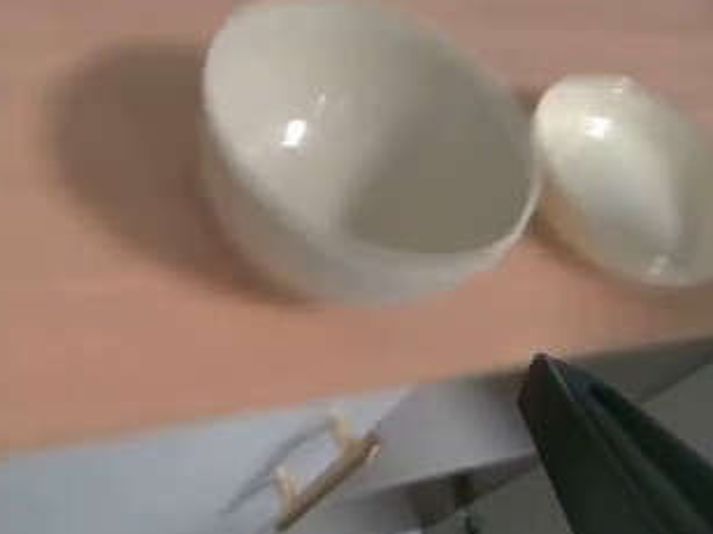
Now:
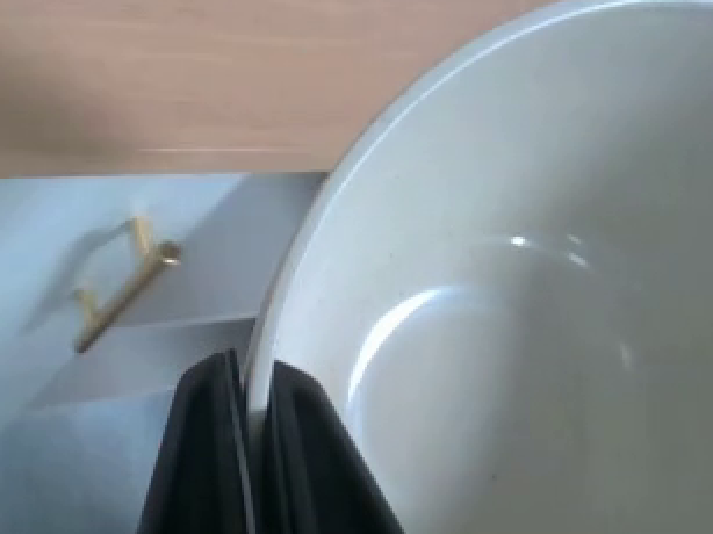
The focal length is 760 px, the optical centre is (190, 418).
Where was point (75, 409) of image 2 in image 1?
out of view
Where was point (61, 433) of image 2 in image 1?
out of view
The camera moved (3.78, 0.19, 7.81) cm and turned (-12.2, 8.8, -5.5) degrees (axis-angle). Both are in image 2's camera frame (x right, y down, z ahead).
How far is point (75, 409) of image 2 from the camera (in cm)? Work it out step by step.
In image 1: out of view, so can't triangulate
Depth by eye ≈ 101.5 cm
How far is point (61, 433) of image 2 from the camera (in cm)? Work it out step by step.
In image 1: out of view, so can't triangulate
Depth by eye ≈ 99.9 cm
